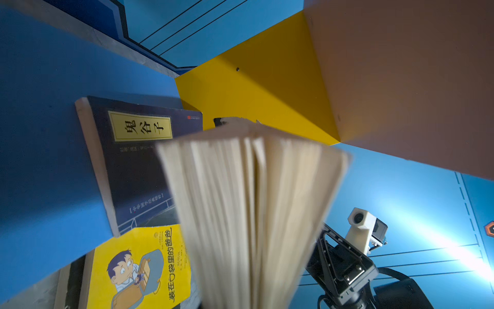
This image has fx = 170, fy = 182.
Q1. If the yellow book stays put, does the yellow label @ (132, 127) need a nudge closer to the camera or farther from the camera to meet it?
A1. farther

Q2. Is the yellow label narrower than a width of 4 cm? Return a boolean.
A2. true

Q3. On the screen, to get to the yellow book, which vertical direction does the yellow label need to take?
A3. down

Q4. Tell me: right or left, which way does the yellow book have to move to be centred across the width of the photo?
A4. right

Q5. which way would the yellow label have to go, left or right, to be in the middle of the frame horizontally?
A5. right

